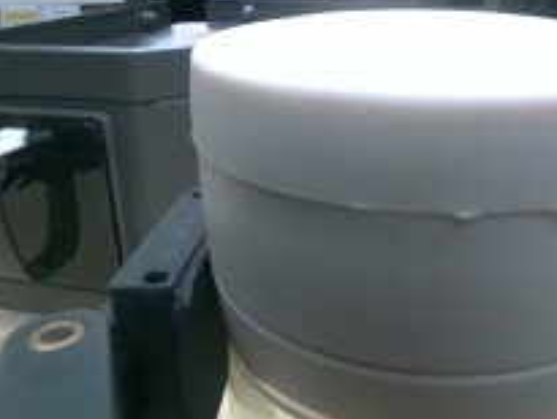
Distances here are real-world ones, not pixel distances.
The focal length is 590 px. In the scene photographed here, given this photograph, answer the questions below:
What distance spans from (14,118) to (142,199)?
0.203 feet

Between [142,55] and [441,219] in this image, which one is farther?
[142,55]

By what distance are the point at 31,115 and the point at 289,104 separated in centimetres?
21.7

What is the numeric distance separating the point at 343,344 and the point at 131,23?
38.4 cm

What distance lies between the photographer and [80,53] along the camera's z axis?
234 mm

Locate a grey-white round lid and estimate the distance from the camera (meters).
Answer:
(446, 191), 0.053 meters

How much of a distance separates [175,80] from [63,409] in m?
0.189

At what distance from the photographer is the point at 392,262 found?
5.7 cm

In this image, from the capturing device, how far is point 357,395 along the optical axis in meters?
0.067

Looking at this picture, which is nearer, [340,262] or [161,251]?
[340,262]

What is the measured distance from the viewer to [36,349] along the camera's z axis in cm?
7.0

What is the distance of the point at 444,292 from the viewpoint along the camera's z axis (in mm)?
57

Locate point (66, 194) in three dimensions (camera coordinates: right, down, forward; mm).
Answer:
(-85, -6, 252)

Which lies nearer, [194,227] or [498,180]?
[498,180]

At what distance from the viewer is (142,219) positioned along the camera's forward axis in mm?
246

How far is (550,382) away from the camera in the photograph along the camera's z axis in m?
0.063

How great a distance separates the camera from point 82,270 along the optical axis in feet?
0.877

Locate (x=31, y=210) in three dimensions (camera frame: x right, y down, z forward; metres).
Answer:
(-0.096, 0.000, 0.246)
